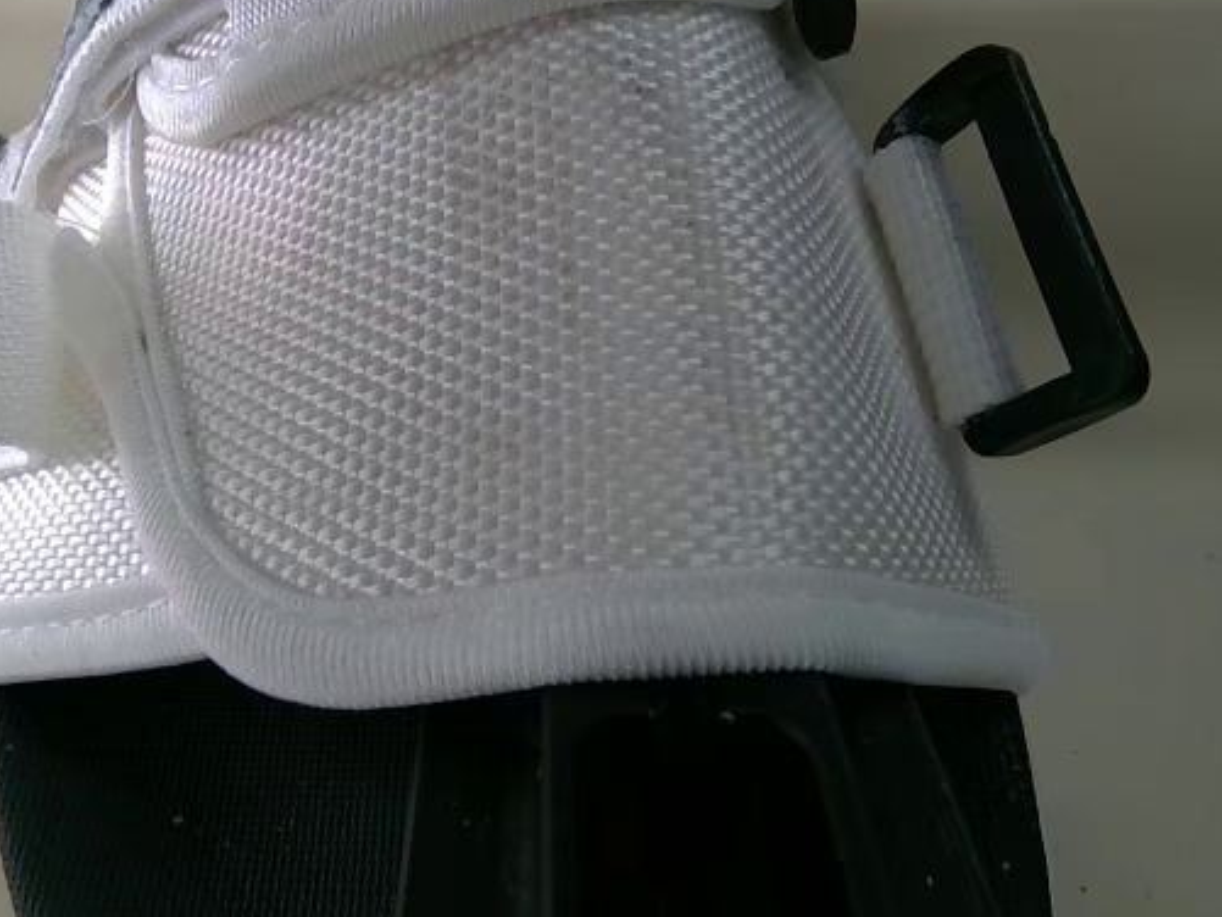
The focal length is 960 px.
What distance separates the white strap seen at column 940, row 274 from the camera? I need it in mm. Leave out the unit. 91
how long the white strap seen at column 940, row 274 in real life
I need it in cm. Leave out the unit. 2.8
